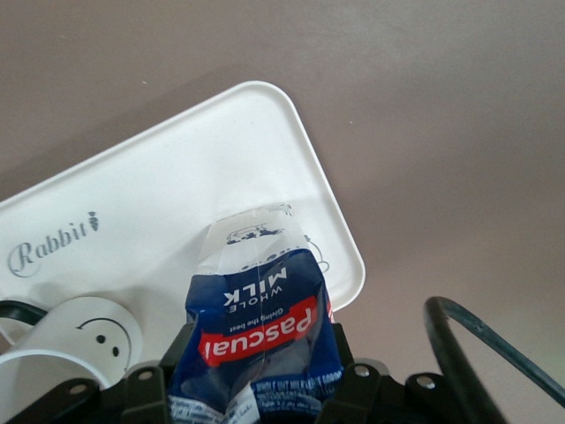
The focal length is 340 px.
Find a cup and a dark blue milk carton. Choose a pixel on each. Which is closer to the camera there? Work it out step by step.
Cup: pixel (86, 337), depth: about 24.6 cm
Dark blue milk carton: pixel (259, 359), depth: about 12.7 cm
Comparison: 12.7 < 24.6
Closer: dark blue milk carton
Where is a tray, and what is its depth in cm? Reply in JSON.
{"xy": [112, 229], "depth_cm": 29.1}
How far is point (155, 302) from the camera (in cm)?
31.1
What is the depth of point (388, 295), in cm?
34.7
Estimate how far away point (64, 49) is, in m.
0.258
